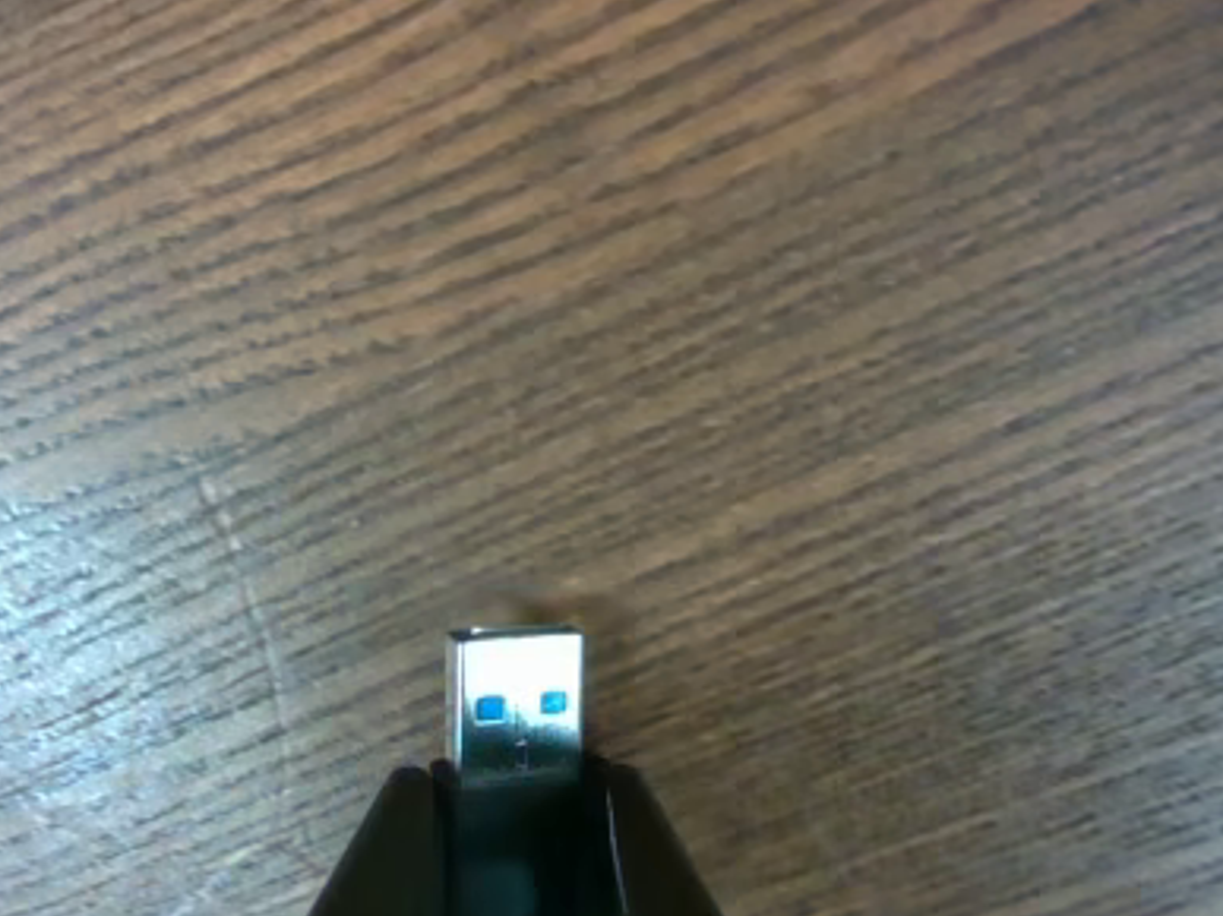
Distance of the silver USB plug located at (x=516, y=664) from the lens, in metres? 0.093 m
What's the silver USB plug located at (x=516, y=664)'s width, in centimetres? 1.2 cm
